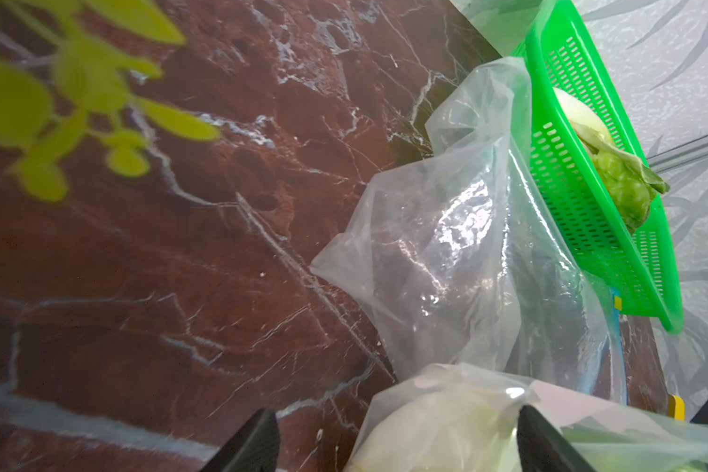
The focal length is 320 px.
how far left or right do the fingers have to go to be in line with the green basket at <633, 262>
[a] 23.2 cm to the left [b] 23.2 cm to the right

b

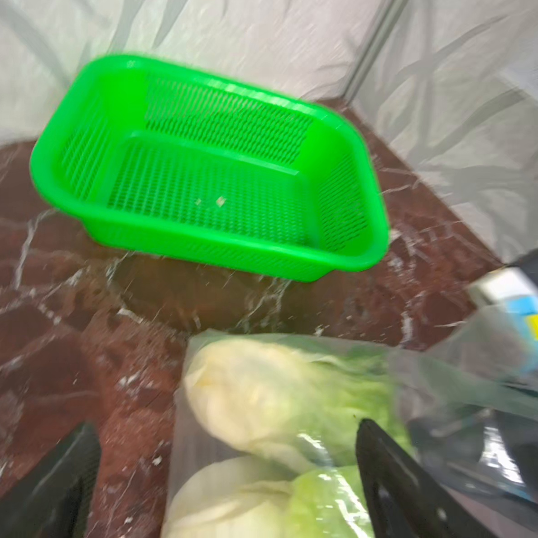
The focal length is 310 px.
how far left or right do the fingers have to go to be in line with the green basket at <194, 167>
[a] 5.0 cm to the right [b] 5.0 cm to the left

b

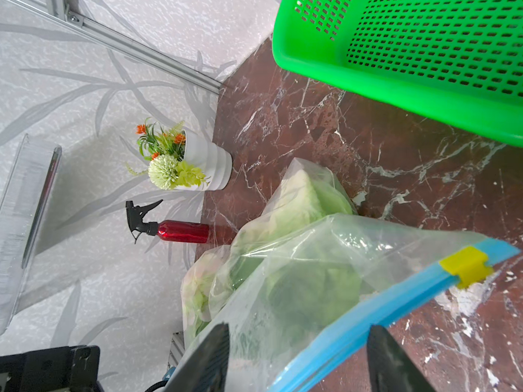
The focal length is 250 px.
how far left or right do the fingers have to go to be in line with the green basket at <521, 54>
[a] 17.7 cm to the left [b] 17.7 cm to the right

b

